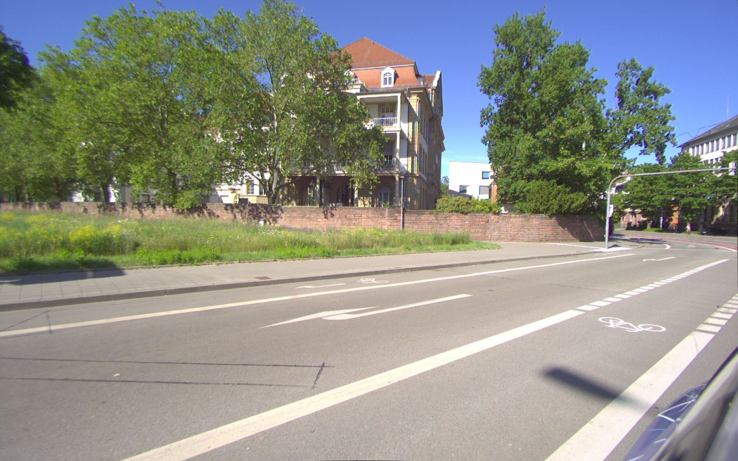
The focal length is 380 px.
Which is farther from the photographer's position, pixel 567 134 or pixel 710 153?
pixel 710 153

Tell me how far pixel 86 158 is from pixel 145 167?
35.3 ft

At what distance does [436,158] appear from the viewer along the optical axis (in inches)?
2241

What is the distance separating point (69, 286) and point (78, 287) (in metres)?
0.40

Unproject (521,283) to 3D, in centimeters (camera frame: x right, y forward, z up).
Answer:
(416, 1008, -146)

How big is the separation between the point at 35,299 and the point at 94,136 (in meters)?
36.0

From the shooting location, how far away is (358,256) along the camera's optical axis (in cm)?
1495

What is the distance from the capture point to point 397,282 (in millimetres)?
10051

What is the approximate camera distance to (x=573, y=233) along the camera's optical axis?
33.5 m

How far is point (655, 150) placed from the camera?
29628 millimetres

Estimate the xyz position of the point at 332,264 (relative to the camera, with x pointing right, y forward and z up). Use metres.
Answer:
(-1.03, 12.53, -1.21)

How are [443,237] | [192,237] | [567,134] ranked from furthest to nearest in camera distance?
1. [567,134]
2. [443,237]
3. [192,237]

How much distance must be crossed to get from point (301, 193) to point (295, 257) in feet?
109

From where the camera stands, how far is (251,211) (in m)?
33.1

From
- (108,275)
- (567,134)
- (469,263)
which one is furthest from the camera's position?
(567,134)

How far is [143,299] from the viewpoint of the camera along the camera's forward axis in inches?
292

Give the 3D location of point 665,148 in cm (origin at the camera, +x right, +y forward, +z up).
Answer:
(2400, 3033, 597)

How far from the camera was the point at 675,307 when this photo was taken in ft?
23.7

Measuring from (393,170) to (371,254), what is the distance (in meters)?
25.2

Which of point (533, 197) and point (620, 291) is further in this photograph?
point (533, 197)

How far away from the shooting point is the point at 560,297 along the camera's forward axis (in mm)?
8197

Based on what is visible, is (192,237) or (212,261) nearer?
(212,261)

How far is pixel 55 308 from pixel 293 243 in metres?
9.16
